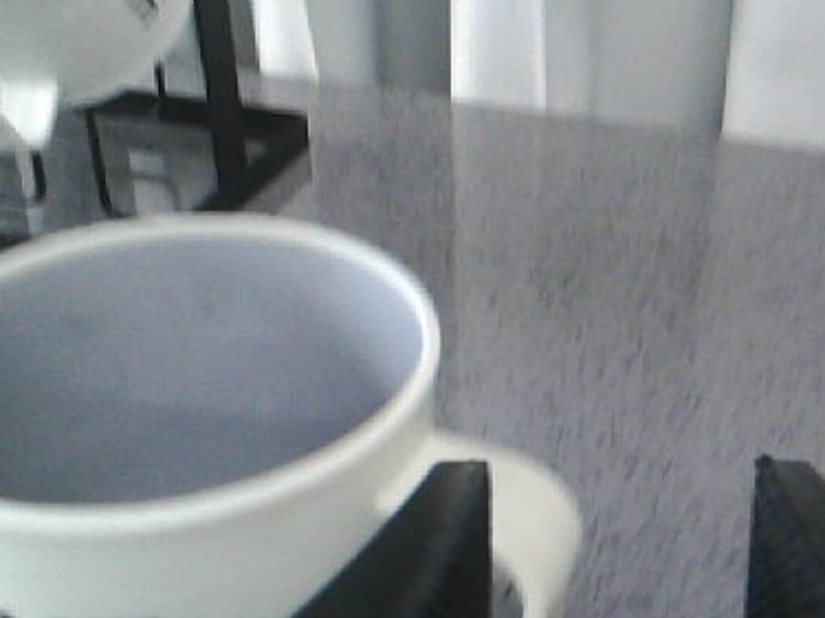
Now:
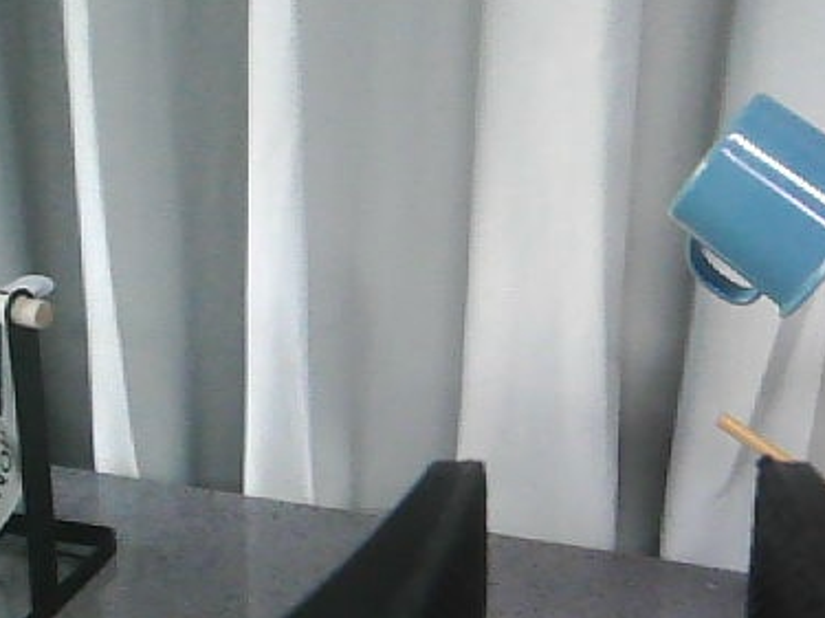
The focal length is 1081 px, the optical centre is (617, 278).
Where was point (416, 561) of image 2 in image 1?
on the gripper
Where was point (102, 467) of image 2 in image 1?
[274, 67]
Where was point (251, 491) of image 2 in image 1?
[462, 95]
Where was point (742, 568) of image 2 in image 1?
out of view
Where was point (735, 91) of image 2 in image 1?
out of view
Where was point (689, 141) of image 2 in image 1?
out of view
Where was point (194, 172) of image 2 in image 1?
out of view
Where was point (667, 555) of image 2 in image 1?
out of view
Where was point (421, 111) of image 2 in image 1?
out of view
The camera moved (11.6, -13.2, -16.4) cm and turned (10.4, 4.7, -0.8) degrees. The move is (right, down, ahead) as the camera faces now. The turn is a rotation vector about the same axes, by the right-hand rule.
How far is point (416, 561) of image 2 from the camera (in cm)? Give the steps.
Match in image 1: it moves with the camera, so can't triangulate
Depth by eye ≈ 9.1 cm
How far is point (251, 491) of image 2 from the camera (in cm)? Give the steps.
Match in image 1: (462, 95)
Lens distortion: small
Corrected for the turn = (462, 95) rotated by (-10.4, -4.7, 0.8) degrees = (374, 289)
Parallax in y = 289 - 491 = -202 px
Pixels from centre = 289 - 278 = 11 px
Depth = (focal length × move down - pixels from centre × move ahead) / parallax = (1081 × (-13.2) - 11 × (-16.4)) / (-202) = (-14269.2 - (-180.4)) / (-202) = -14088.8 / (-202) = 69.7 cm
